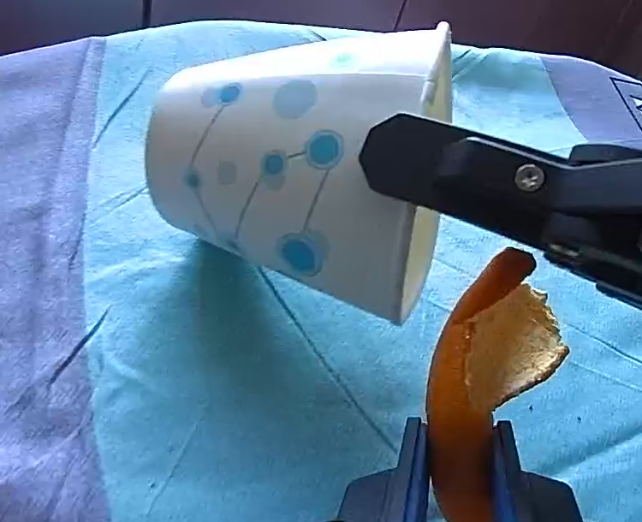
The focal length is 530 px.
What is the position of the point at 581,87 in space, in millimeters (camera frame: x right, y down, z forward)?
(163, -118, 301)

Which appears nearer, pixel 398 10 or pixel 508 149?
pixel 508 149

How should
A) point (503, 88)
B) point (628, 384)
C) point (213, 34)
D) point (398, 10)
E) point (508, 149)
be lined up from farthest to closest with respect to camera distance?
point (398, 10) → point (503, 88) → point (213, 34) → point (628, 384) → point (508, 149)

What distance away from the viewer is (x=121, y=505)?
115mm

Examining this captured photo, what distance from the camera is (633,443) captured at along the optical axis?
0.148 meters

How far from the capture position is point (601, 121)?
0.943 feet

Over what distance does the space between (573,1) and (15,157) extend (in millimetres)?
962

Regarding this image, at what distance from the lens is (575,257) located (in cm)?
8.8

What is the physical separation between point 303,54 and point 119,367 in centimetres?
9.9

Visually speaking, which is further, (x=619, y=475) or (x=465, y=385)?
(x=619, y=475)

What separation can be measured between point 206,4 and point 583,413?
0.498 metres

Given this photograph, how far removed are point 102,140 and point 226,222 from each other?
0.296 feet

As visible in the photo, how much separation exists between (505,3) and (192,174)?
0.764 metres

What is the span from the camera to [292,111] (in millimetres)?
127

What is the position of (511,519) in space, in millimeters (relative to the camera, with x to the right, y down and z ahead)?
(30, 43, 75)

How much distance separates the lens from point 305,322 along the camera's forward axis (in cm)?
16.0

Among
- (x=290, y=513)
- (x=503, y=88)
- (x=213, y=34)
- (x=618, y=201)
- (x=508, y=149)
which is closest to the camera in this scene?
(x=618, y=201)

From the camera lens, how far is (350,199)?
119 millimetres

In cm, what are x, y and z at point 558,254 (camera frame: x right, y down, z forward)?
(4.3, -0.2, 9.0)

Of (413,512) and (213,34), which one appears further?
(213,34)

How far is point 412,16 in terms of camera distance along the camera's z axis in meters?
0.653

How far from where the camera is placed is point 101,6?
1.371 feet

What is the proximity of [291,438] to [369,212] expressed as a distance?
0.063m
